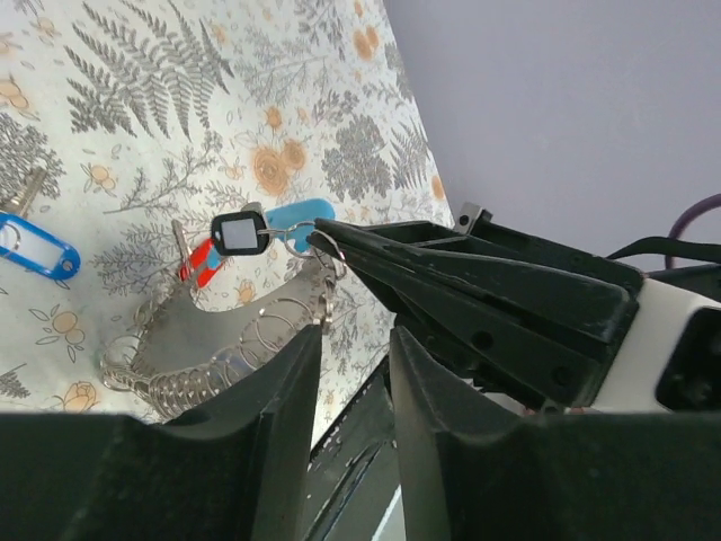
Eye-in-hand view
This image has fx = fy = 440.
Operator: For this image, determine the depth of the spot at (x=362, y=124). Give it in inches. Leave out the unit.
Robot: 21.4
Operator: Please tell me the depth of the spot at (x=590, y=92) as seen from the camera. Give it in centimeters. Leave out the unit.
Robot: 62.8
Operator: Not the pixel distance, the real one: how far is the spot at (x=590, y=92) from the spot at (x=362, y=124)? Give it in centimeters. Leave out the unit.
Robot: 35.1
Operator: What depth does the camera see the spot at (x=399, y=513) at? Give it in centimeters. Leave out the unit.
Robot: 47.7
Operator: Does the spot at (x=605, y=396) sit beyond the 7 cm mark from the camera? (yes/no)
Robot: yes
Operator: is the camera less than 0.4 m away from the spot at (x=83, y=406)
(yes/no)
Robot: yes
